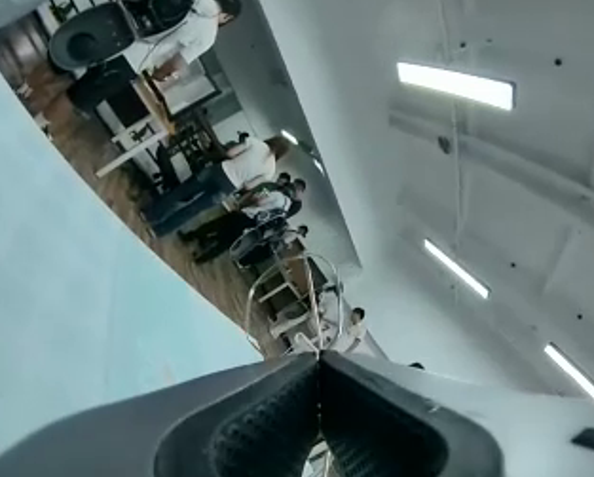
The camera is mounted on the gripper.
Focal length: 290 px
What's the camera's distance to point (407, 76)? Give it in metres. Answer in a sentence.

The depth of point (407, 76) is 2.18 m.

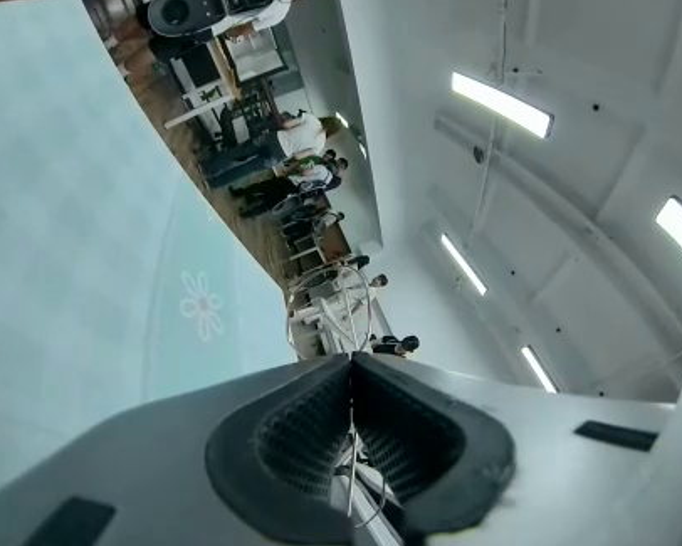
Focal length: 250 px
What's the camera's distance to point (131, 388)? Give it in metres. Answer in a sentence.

The depth of point (131, 388) is 0.25 m.

